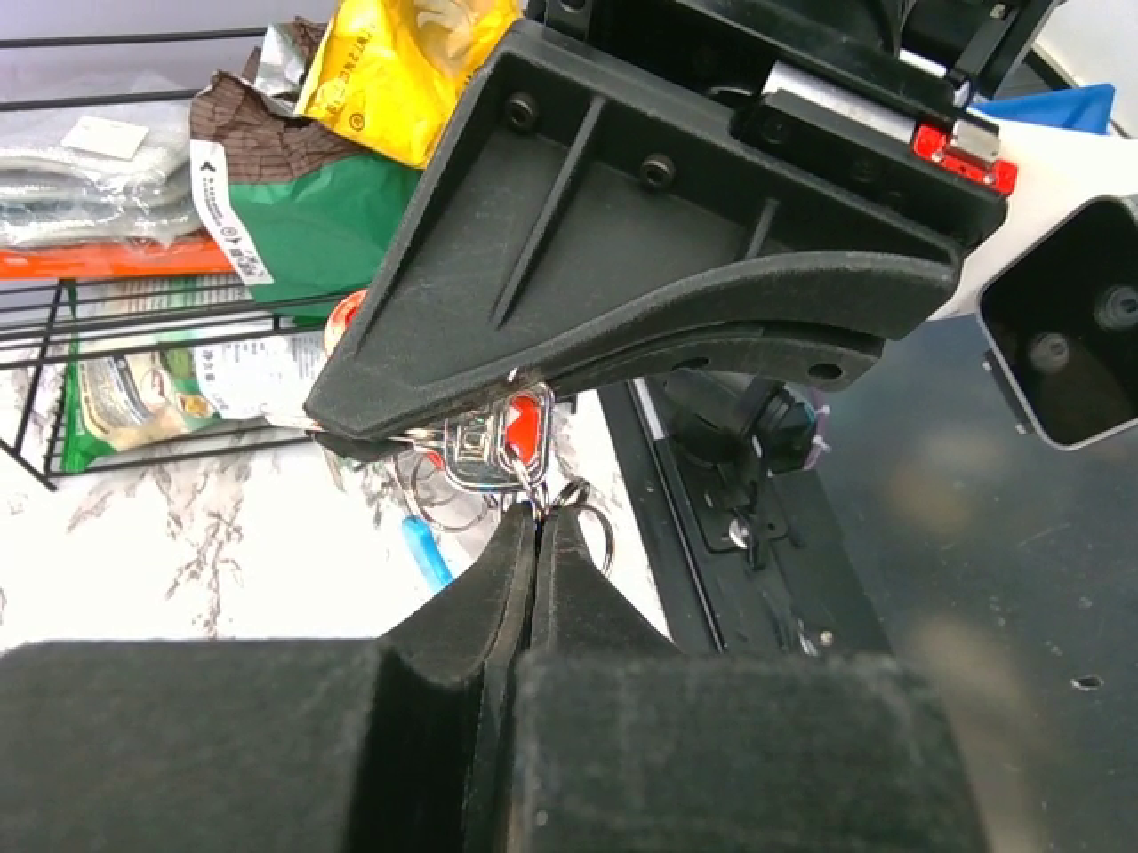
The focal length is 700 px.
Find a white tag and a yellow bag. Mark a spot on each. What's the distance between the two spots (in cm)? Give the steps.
White tag: at (96, 134), depth ≈ 43.7 cm
Yellow bag: at (397, 61), depth ≈ 37.0 cm
Gap across the image ≈ 20.8 cm
Depth gap = 43.7 − 37.0 = 6.7 cm
Straight-line distance = √(gap across the image² + depth gap²) = √(20.8² + 6.7²) = 21.9 cm
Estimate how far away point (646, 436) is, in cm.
61.1
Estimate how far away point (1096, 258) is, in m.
0.135
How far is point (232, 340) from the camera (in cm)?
46.7
